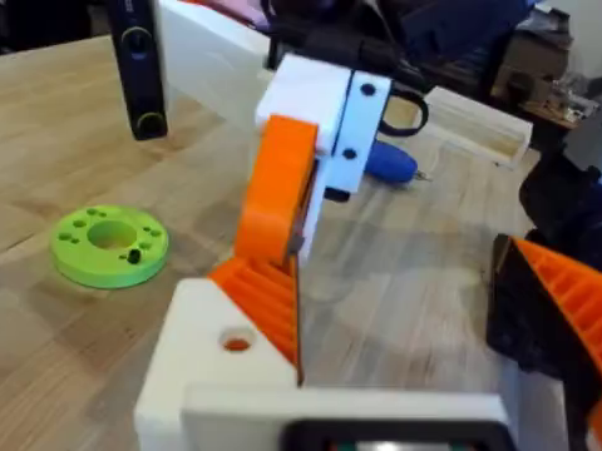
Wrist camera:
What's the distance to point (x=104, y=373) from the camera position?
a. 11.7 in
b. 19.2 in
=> a.
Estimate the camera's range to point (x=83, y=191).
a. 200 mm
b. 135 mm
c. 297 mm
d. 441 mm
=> d.
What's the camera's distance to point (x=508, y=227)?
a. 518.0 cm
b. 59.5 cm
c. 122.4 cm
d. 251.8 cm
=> b.
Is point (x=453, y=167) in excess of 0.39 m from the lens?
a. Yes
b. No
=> a.
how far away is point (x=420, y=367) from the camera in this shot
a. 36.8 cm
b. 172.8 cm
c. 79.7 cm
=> a.
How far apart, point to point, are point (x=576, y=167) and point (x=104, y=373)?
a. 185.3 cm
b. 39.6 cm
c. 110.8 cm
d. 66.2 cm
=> b.
